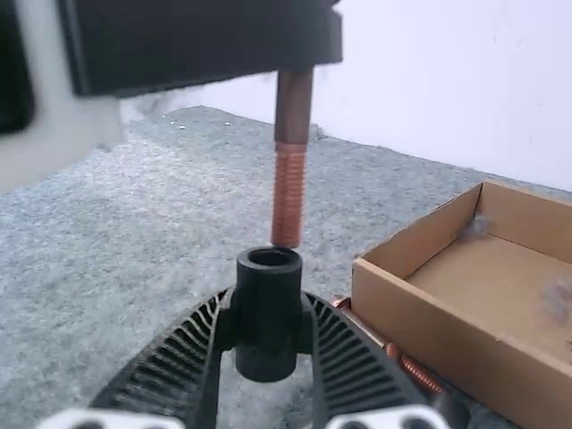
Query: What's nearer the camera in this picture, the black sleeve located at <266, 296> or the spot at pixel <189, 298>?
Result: black sleeve located at <266, 296>
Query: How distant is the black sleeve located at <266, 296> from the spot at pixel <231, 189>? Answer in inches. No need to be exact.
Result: 11
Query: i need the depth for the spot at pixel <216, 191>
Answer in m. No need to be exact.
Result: 0.39
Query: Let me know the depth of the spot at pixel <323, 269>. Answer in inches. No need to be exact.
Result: 11
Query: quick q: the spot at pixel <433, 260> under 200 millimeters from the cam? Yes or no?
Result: no
